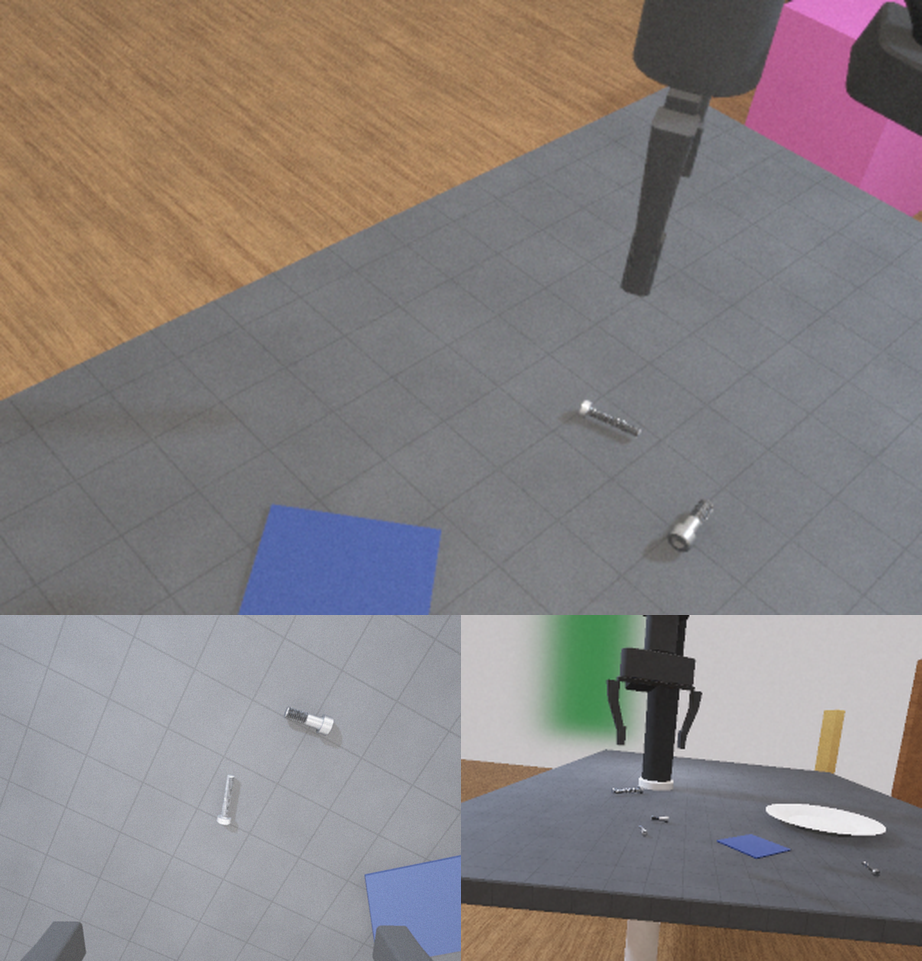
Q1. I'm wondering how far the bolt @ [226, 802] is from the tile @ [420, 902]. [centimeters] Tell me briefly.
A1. Best guess: 16.4 centimetres.

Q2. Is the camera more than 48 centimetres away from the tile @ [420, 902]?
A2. No.

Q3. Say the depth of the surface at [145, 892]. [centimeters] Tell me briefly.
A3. Estimated at 25.1 centimetres.

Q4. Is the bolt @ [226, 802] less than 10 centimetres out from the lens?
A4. No.

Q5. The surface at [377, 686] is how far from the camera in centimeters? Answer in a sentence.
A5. That's 21.1 centimetres.

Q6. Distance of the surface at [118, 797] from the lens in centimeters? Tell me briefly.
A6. About 23.1 centimetres.

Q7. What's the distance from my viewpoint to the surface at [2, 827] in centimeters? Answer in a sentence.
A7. I'd say 23.8 centimetres.

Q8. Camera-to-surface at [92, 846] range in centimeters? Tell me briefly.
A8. Estimated at 24.1 centimetres.

